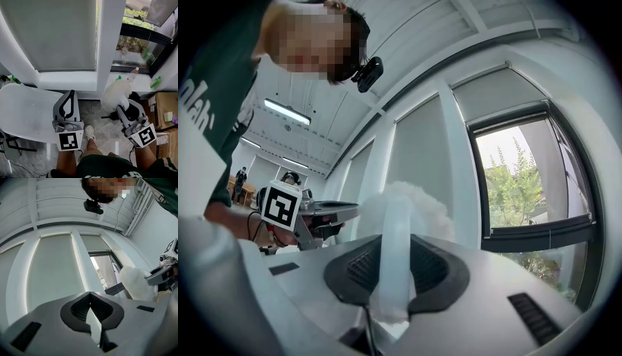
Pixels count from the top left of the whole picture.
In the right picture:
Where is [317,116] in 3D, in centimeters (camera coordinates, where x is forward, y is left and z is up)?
(164.3, 170.1, 137.3)

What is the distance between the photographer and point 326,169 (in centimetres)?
373.8

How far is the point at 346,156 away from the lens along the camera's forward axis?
9.160ft

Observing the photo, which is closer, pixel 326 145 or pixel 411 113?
pixel 411 113

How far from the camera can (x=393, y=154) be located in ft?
3.92

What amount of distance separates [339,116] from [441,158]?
2.10 m

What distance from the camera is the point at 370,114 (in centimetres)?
147.7

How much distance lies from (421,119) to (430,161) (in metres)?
0.59

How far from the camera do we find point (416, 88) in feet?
3.33

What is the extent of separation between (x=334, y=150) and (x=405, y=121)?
7.386 feet

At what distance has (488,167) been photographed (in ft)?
1.92

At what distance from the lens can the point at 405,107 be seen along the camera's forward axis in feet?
3.96

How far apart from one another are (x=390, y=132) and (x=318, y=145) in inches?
103.54

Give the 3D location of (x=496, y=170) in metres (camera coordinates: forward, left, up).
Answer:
(0.548, -0.627, 0.084)

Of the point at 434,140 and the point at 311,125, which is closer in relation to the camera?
the point at 434,140

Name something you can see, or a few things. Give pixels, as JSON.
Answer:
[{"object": "white handle", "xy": [395, 237]}]

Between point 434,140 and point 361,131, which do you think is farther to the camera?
point 361,131

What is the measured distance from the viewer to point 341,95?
129.8 cm
